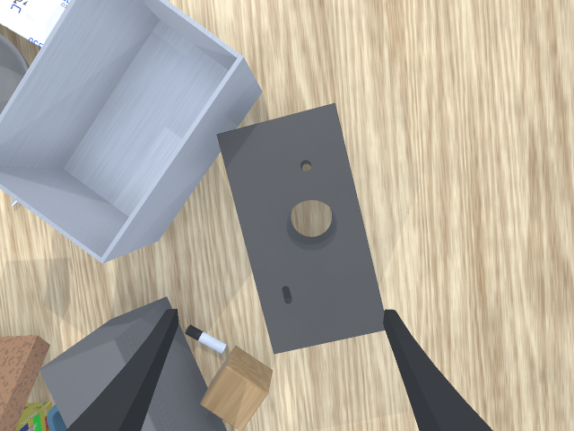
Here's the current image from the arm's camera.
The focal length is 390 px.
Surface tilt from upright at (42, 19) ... 90 degrees
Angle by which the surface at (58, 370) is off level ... 0 degrees
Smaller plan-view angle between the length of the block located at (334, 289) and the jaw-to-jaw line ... 76 degrees
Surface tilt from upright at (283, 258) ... 90 degrees
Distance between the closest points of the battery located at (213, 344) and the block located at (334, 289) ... 61 mm
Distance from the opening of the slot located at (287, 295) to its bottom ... 9 mm
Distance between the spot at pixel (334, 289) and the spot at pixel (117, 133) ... 263 mm
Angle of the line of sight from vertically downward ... 6 degrees
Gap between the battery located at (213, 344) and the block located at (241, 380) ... 7 mm
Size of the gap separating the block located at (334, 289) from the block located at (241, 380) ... 48 mm
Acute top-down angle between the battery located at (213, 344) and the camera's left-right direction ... 28 degrees
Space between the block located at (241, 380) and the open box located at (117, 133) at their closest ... 135 mm
